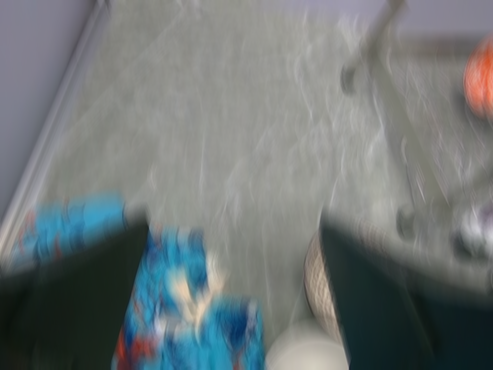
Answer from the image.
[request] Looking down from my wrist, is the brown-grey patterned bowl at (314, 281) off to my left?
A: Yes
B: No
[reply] B
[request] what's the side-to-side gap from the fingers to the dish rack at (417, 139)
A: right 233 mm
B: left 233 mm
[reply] A
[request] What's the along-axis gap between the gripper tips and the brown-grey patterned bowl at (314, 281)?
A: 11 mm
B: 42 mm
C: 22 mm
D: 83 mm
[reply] B
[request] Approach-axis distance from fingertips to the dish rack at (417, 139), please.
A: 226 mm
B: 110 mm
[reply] A
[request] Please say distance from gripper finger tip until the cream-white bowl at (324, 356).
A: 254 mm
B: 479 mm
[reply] A
